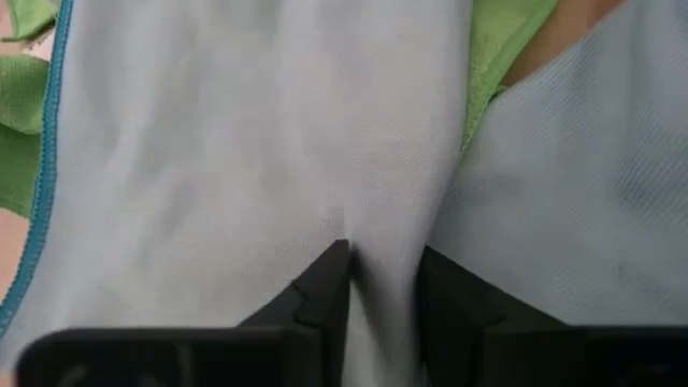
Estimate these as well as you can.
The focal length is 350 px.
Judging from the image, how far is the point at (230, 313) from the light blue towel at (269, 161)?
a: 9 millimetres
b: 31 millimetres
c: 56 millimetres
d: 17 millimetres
c

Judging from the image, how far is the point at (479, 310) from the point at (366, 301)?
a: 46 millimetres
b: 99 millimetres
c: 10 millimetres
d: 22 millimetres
a

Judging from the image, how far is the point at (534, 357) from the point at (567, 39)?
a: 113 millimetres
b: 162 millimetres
a

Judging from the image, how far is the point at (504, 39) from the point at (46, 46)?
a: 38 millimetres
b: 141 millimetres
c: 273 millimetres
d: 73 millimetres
c

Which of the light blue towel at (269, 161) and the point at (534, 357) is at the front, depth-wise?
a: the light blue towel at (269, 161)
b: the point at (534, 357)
b

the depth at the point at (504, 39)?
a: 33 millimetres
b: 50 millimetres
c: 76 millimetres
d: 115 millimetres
d

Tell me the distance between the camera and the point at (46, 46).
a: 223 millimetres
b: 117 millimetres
a

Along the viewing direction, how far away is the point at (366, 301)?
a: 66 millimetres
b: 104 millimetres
b

